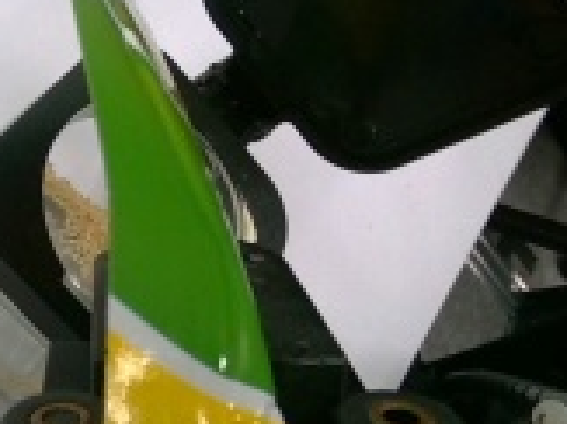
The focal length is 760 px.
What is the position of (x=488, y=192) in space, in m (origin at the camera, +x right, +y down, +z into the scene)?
(0.102, -0.008, 0.428)

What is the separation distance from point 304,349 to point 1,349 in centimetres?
14.9

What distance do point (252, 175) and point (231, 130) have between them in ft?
0.044

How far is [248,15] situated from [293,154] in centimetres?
14.8

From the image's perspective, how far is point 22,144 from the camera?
167 millimetres

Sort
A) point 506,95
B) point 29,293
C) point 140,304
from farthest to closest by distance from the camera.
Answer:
point 506,95 > point 29,293 > point 140,304

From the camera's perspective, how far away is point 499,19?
17.5 cm

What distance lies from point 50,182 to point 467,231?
28.0 cm

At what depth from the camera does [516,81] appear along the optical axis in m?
0.181

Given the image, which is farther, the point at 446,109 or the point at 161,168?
the point at 446,109

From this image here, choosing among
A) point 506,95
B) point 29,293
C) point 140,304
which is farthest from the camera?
point 506,95

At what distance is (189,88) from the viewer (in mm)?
201

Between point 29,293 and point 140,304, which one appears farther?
point 29,293

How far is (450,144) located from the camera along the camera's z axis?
7.77 inches

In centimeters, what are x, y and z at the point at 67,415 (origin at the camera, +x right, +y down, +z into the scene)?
(-2.3, 2.2, 7.9)

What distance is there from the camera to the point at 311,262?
0.334 metres

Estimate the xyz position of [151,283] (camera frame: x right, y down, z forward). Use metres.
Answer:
(-0.014, 0.008, 0.082)

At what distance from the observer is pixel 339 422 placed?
0.261ft

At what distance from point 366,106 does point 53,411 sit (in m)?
0.136

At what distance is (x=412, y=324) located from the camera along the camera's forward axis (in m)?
0.370

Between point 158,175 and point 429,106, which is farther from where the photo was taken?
point 429,106

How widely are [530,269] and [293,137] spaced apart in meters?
1.427

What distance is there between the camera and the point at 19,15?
26.3 cm
